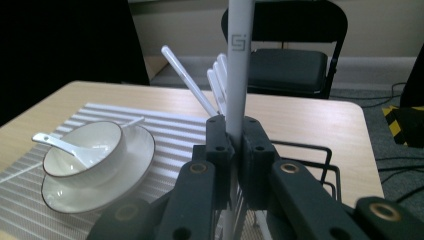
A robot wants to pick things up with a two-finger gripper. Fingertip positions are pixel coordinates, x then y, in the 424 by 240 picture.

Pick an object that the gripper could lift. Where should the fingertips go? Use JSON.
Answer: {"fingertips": [[296, 178], [345, 175]]}

